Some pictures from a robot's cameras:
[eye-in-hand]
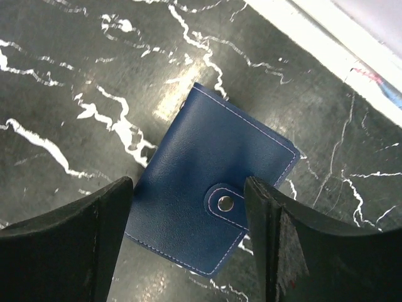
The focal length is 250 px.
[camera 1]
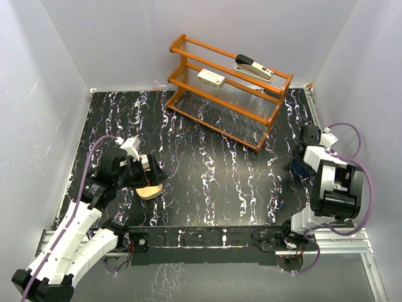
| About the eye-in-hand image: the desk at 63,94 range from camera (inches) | 6.1 |
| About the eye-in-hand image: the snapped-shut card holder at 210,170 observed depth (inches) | 5.7 |
